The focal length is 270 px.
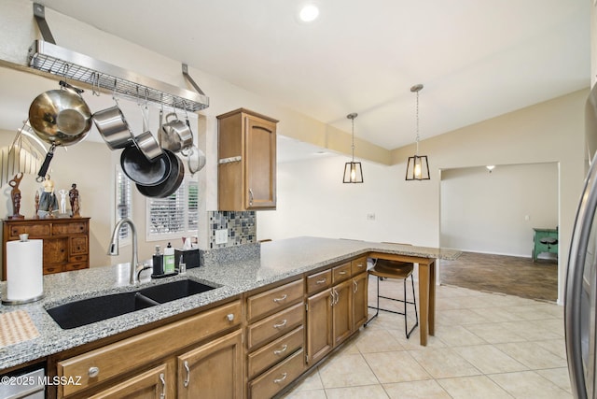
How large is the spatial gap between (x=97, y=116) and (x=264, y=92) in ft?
4.60

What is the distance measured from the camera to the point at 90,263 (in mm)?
3812

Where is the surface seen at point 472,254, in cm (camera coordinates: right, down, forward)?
(464, 147, 725)

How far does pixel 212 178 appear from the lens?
214 centimetres

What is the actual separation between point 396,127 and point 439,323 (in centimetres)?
267

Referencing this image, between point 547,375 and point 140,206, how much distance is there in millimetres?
5397

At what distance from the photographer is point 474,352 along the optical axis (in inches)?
101

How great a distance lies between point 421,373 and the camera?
2.25 m

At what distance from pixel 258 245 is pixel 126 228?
299 cm

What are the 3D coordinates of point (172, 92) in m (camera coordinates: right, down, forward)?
(-0.78, -0.67, 1.69)

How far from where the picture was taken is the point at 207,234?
2113 mm

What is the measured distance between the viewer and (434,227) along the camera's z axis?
4777 millimetres

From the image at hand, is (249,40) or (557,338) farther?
(557,338)

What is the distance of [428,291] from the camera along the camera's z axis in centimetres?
274

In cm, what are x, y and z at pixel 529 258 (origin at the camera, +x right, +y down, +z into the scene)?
(569, 145, 670)

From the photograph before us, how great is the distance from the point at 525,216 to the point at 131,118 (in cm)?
842

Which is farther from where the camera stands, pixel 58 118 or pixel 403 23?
pixel 403 23

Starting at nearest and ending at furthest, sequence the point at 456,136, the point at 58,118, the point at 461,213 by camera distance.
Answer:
1. the point at 58,118
2. the point at 456,136
3. the point at 461,213

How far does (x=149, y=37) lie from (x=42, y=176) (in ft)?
3.25

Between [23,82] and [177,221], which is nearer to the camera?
[23,82]

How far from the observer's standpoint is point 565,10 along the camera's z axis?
6.75 ft

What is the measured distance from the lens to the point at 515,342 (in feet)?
9.00

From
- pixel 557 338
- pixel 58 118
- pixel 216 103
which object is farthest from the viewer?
pixel 557 338
